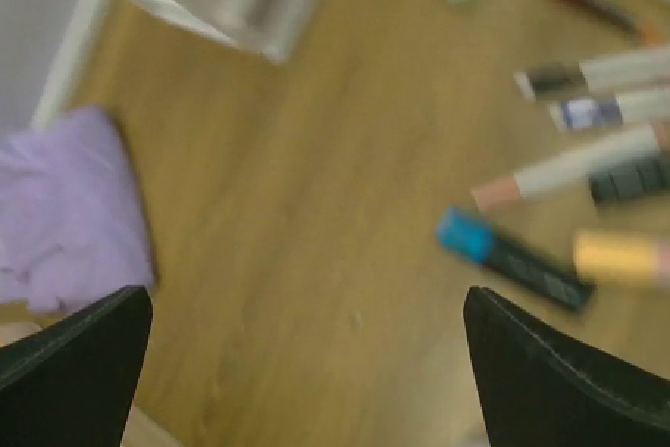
Q: L/R offset to the blue cap at x=465, y=234 from the tips?
A: 10.1 cm to the left
B: 10.1 cm to the right
A: B: 10.1 cm to the right
Q: Determine the axial distance between the fingertips and the blue cap at x=465, y=234.
A: 35.9 cm
B: 17.2 cm
C: 4.0 cm
D: 8.3 cm
A: B: 17.2 cm
